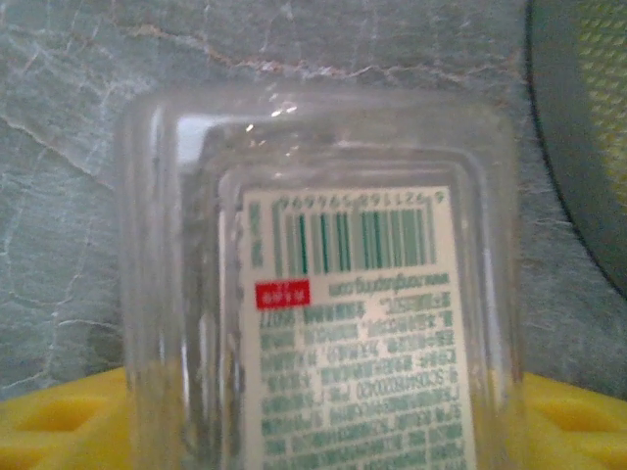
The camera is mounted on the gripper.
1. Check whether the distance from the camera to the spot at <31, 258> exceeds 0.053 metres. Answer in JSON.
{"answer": true}
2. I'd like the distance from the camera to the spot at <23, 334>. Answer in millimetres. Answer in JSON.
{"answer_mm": 89}
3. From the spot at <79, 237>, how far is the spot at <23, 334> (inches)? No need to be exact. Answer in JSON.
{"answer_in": 1}
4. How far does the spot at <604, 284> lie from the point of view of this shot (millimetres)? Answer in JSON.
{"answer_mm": 124}
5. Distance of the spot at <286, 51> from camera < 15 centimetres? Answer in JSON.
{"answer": true}
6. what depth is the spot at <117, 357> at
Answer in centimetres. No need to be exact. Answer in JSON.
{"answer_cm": 9}
